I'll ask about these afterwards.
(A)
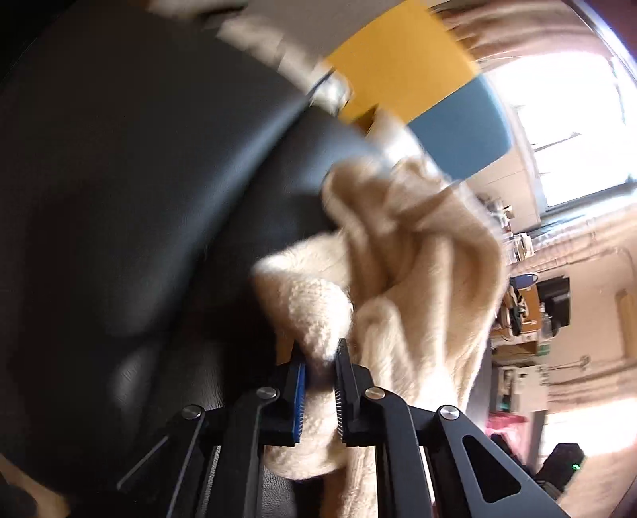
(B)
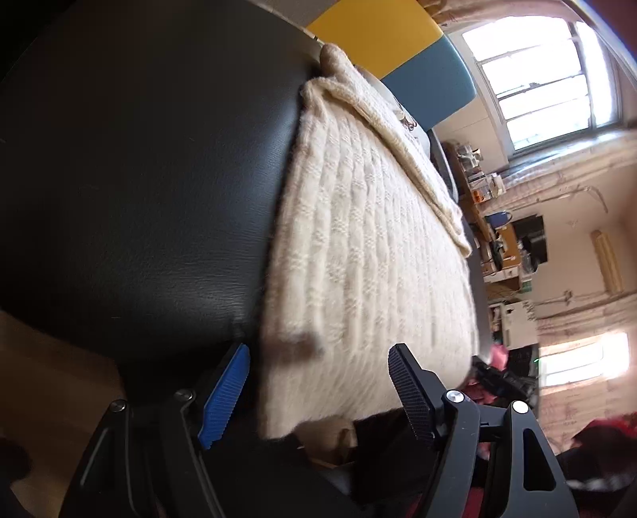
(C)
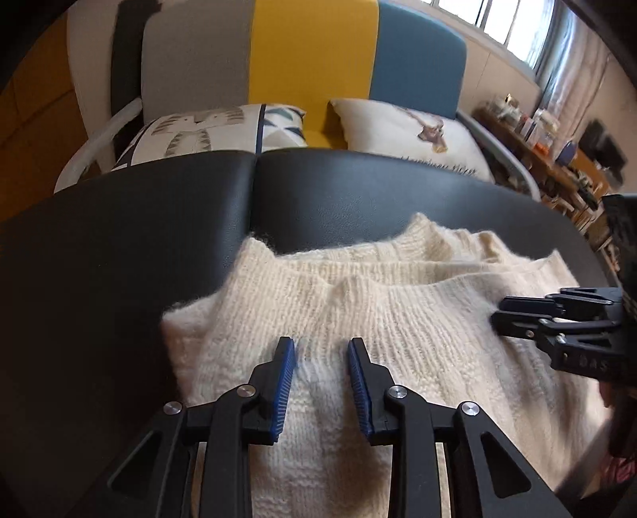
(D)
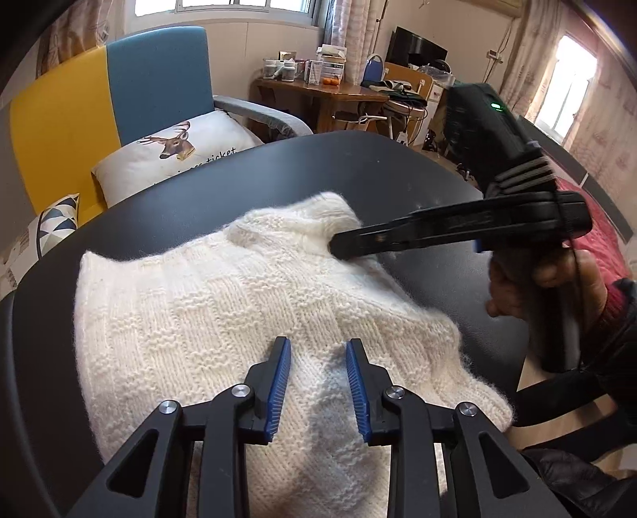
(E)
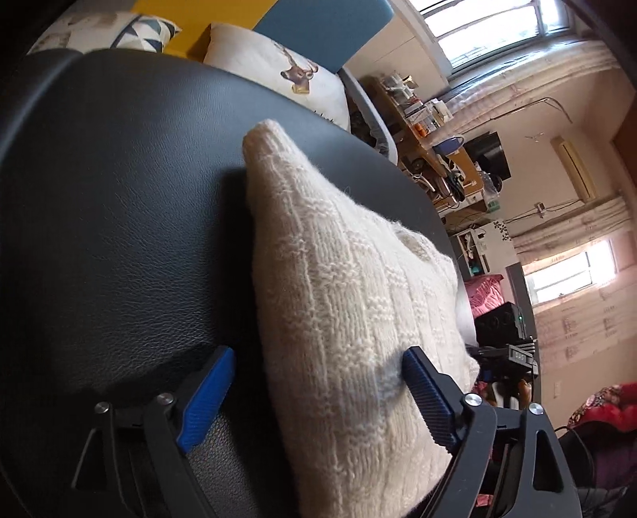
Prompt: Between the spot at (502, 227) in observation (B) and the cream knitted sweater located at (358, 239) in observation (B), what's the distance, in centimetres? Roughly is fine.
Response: ~243 cm

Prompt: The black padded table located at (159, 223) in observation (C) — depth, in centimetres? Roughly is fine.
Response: ~19 cm

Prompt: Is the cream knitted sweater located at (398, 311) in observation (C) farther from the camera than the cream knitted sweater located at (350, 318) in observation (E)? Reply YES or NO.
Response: YES

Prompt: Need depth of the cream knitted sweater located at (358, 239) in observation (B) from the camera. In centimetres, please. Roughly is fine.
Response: ~19 cm

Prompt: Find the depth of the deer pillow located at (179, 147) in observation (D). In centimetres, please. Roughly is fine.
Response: ~52 cm

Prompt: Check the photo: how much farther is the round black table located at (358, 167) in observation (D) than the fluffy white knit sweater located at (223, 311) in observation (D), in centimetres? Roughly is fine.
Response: ~26 cm

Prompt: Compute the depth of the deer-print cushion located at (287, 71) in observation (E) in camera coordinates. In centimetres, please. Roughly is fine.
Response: ~45 cm

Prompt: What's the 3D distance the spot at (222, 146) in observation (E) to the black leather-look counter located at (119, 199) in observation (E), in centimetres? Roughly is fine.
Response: ~10 cm

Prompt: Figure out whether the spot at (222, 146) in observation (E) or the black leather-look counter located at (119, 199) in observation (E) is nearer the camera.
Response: the black leather-look counter located at (119, 199) in observation (E)

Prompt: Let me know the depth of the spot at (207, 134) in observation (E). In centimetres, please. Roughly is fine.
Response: ~16 cm

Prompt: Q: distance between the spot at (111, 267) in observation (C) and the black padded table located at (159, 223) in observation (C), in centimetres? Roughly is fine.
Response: ~6 cm

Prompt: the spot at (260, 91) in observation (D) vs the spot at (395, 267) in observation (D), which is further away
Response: the spot at (260, 91) in observation (D)

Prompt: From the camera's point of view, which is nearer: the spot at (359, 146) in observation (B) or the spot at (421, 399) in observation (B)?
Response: the spot at (421, 399) in observation (B)

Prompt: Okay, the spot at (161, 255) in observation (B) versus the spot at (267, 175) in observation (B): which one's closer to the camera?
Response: the spot at (161, 255) in observation (B)

